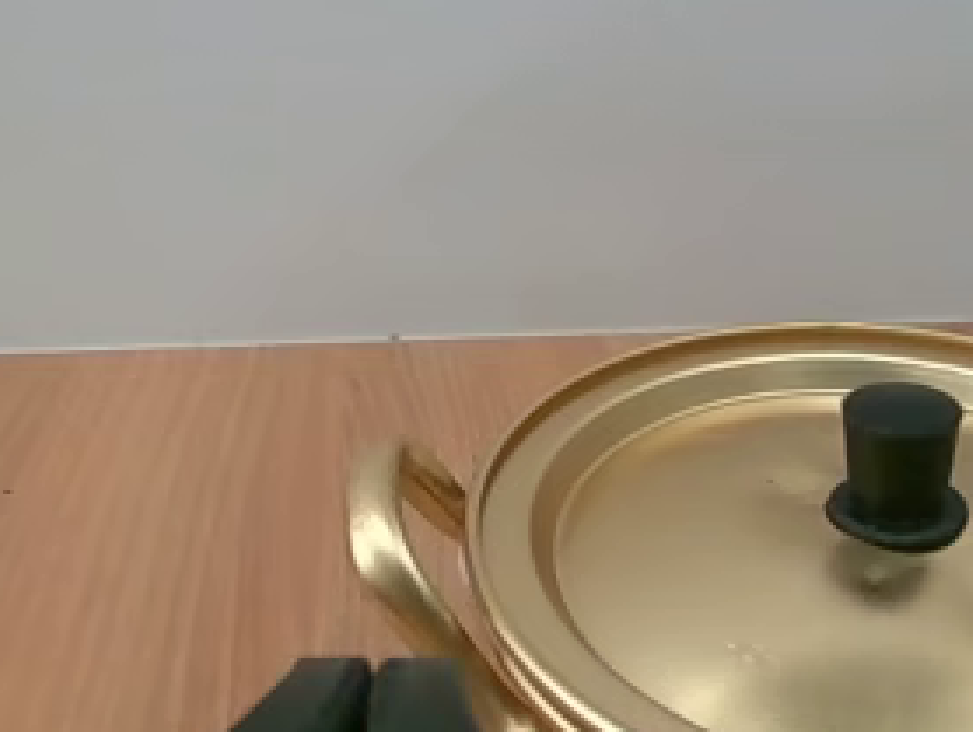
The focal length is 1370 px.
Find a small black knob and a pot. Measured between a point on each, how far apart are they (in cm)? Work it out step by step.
Small black knob: pixel (901, 502), depth ≈ 25.9 cm
Pot: pixel (876, 642), depth ≈ 24.4 cm
Offset in the image plane ≈ 2.5 cm
Depth offset = 25.9 − 24.4 = 1.5 cm
Distance = √(offset in the image plane² + depth offset²) = √(2.5² + 1.5²) = 2.9 cm
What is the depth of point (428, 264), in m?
0.49
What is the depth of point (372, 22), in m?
0.45
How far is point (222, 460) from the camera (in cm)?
43.2
